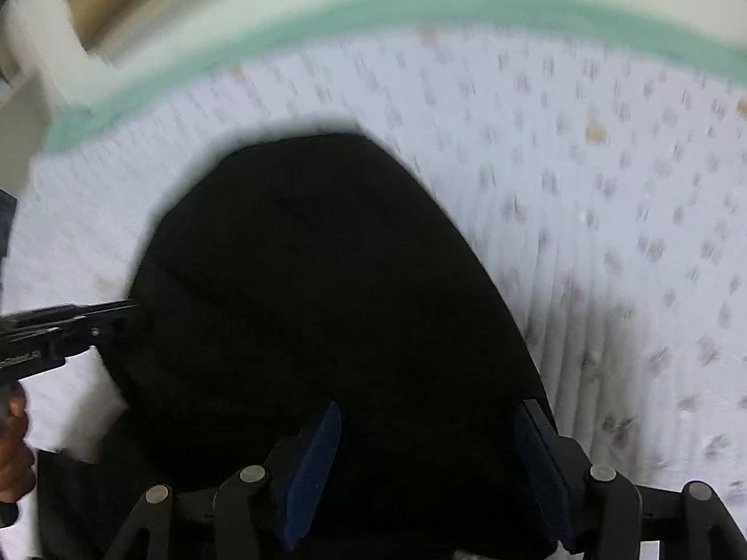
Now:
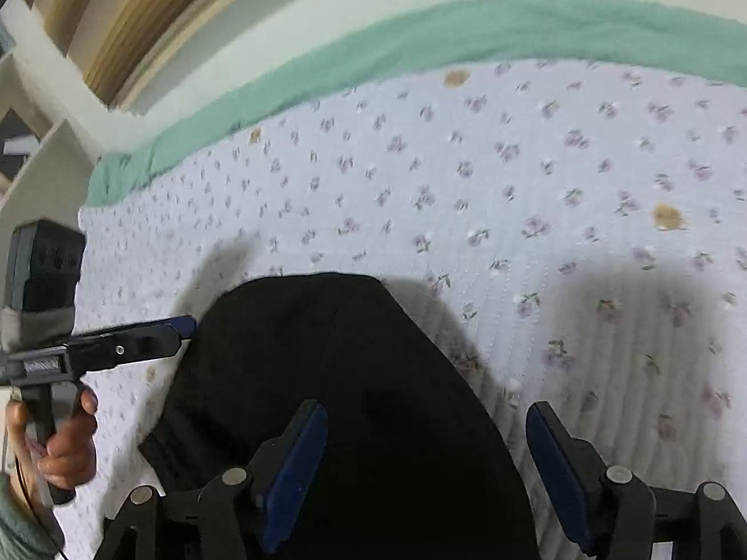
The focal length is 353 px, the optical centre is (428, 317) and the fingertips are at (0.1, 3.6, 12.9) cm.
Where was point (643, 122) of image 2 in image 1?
[576, 76]
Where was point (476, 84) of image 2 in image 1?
[444, 40]
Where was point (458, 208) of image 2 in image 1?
[423, 128]
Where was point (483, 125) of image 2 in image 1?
[447, 69]
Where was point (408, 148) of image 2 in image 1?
[382, 84]
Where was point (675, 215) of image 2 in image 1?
[600, 133]
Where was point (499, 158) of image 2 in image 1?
[459, 93]
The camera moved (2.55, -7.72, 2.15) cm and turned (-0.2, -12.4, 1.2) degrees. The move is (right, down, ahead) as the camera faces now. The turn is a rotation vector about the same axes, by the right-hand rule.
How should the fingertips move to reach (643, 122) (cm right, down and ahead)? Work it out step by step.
Same point in image 1: (576, 76)
Lens distortion: too large to triangulate
Estimated depth ≈ 16.5 cm
Right of the camera ≈ 13.5 cm
Down from the camera ≈ -12.2 cm
From the fingertips = (right, down, depth) - fingertips = (13.5, -12.2, 16.5) - (0.1, 3.6, 12.9) = (13.4, -15.8, 3.6) cm
If I closed now, would that point be between the fingertips? no
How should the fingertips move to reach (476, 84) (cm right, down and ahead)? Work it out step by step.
Same point in image 1: (444, 40)
Lens distortion: too large to triangulate
Estimated depth ≈ 21.8 cm
Right of the camera ≈ 3.6 cm
Down from the camera ≈ -17.3 cm
From the fingertips = (right, down, depth) - fingertips = (3.6, -17.3, 21.8) - (0.1, 3.6, 12.9) = (3.5, -20.9, 8.9) cm
If I closed now, would that point be between the fingertips? no
